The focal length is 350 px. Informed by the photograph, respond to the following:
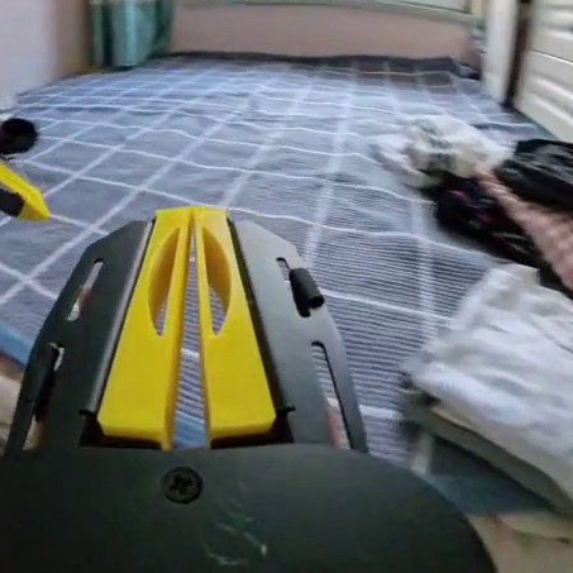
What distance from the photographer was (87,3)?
1.314 m

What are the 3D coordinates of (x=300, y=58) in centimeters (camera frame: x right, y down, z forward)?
(11.8, -115.8, 160.0)

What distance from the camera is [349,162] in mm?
768

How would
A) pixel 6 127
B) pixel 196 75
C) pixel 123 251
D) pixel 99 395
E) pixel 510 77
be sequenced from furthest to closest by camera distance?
pixel 196 75 → pixel 510 77 → pixel 6 127 → pixel 123 251 → pixel 99 395

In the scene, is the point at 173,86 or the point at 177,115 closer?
the point at 177,115

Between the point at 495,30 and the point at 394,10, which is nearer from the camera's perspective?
the point at 495,30

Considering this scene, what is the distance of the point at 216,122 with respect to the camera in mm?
910

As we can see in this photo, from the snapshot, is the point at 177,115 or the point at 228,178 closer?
the point at 228,178

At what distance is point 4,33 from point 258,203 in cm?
154.8

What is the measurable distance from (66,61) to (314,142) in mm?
1573

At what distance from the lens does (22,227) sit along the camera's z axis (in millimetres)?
475

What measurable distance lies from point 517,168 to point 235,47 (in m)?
1.654

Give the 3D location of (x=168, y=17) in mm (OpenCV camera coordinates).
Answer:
(-597, -1471, 1497)

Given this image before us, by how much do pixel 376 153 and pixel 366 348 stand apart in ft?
1.889

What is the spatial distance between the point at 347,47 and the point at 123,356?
6.531 feet

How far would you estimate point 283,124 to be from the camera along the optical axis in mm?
929

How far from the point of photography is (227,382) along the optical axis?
71 millimetres

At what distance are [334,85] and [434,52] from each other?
2.464 ft

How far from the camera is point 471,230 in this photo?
59.1 cm

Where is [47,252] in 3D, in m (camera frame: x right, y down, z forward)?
(-0.356, -0.039, 0.451)

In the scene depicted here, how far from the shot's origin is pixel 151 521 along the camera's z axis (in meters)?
0.045

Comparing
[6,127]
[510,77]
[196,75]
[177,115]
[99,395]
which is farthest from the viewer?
[196,75]

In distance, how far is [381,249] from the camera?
1.806ft
